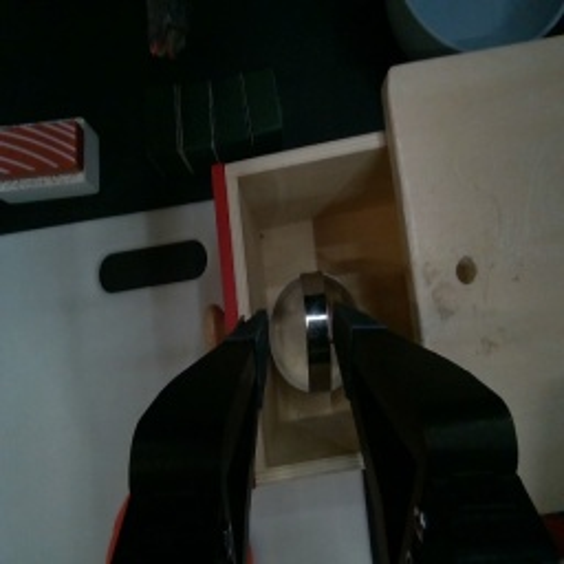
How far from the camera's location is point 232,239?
6.37 inches

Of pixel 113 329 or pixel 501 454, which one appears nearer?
pixel 501 454

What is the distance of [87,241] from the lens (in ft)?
0.79

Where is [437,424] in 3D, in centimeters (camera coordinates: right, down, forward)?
(3.3, 2.2, 7.2)

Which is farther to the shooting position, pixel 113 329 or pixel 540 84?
pixel 113 329

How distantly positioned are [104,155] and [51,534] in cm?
19.5

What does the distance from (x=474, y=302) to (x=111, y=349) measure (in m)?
0.21

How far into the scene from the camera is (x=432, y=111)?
0.15 metres

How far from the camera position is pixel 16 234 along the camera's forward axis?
245 millimetres

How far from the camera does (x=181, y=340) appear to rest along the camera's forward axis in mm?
230

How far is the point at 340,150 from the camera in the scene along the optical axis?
0.528 ft

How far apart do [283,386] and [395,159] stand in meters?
0.13

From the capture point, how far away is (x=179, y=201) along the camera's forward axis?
0.803ft

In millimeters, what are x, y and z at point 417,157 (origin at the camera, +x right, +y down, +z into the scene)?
(60, -41, 149)

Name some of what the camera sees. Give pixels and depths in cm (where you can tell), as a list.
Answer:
- drawer (331, 243): 23.4 cm
- round metal cutter (309, 331)

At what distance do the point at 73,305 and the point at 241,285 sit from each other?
0.15 m

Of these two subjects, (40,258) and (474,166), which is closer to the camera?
(474,166)

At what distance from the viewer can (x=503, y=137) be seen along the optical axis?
149 mm
